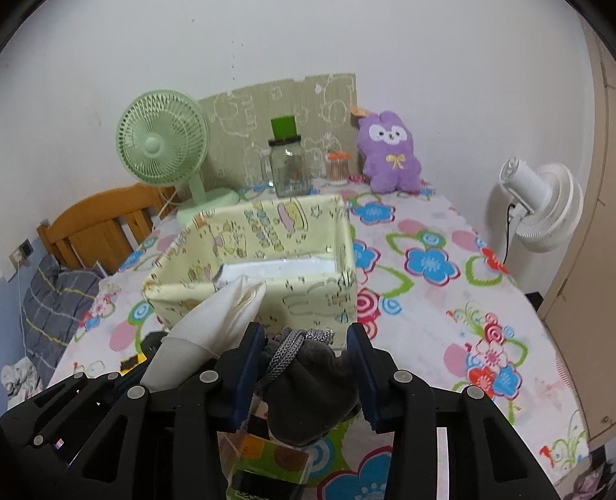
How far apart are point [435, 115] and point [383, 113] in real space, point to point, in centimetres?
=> 15.8 cm.
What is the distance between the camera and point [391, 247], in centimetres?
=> 35.9 cm.
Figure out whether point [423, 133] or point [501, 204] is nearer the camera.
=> Point [423, 133].
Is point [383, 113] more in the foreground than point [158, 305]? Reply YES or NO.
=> NO.
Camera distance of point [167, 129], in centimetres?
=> 37.8 cm.
